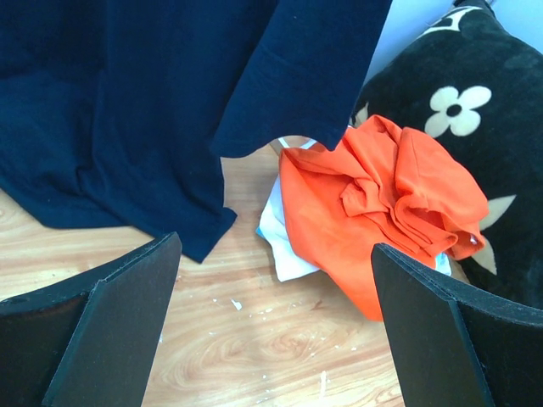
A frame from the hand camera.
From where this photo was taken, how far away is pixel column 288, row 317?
Pixel column 288, row 317 lies at roughly 42.4 cm from the camera.
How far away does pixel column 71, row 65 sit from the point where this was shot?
Pixel column 71, row 65 is at a depth of 39.8 cm.
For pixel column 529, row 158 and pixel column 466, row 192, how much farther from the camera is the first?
With pixel column 466, row 192 set to zero depth, pixel column 529, row 158 sits at 9.5 cm.
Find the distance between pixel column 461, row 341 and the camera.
From the look of it, pixel column 461, row 341 is 7.7 cm from the camera.
